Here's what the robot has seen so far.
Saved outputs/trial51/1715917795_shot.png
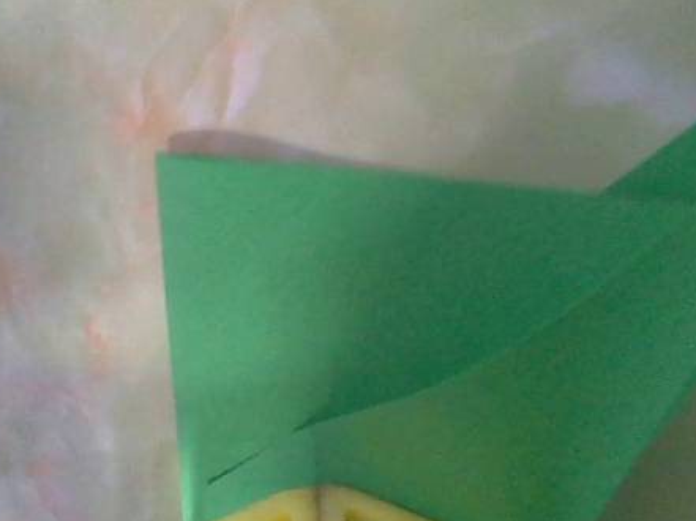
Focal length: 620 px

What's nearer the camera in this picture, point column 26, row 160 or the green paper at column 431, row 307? the green paper at column 431, row 307
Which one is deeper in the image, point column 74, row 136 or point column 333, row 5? point column 74, row 136
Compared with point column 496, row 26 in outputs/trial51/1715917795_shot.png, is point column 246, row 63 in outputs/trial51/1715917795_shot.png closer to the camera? no
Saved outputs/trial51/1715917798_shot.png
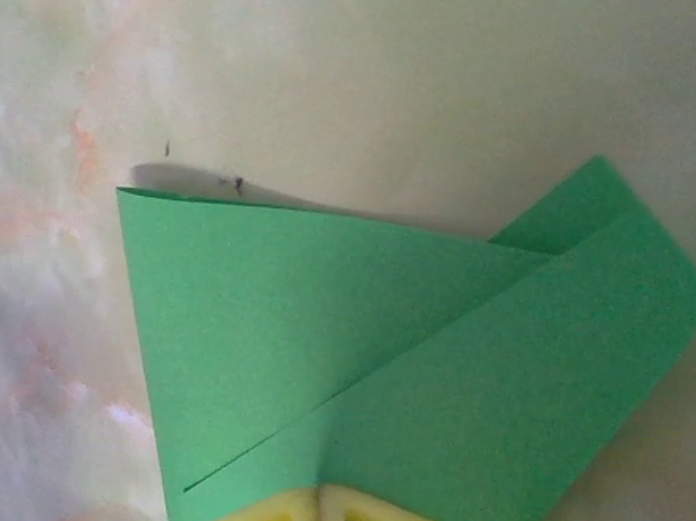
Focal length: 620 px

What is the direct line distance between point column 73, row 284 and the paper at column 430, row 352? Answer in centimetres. 8.9 centimeters
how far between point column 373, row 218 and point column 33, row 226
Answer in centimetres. 9.6 centimeters
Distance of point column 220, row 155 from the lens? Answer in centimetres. 8.9 centimeters
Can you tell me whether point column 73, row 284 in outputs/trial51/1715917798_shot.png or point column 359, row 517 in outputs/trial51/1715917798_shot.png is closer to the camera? point column 359, row 517 in outputs/trial51/1715917798_shot.png
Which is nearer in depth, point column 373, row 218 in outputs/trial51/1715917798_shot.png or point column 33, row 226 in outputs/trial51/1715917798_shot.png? point column 373, row 218 in outputs/trial51/1715917798_shot.png
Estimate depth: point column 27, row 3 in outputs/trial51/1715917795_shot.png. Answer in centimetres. 11.5 centimeters
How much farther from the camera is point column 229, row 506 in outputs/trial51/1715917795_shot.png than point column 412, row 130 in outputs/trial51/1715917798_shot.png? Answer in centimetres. 3.9 centimeters
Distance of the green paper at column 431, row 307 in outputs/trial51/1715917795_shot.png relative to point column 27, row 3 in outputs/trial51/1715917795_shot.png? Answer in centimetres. 9.9 centimeters
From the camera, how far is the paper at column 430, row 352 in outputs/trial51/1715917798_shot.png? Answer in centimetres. 7.4 centimeters
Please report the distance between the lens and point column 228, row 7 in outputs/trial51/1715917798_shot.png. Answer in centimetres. 8.1 centimeters
